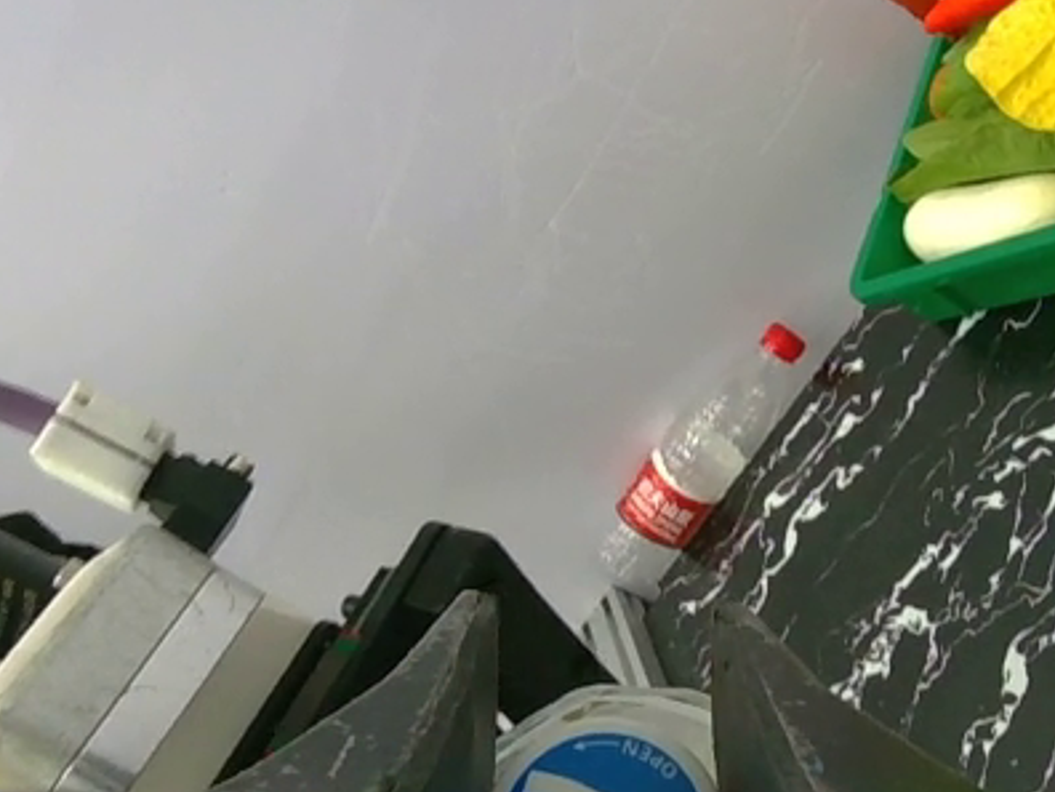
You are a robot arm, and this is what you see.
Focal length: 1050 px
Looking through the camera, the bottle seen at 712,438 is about 31 inches away.
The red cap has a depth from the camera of 30 inches.
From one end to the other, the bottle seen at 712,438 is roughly 9 inches.
